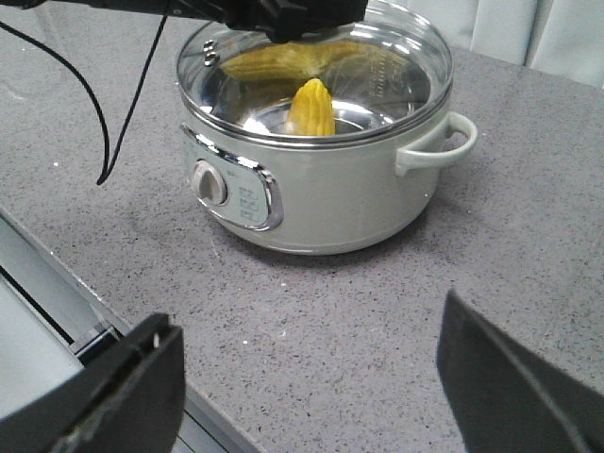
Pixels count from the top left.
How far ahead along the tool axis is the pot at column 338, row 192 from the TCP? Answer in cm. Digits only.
24.0
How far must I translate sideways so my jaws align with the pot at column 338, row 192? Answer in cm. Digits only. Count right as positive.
+2.5
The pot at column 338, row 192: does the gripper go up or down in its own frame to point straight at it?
down
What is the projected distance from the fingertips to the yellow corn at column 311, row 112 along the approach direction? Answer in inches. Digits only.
13.5
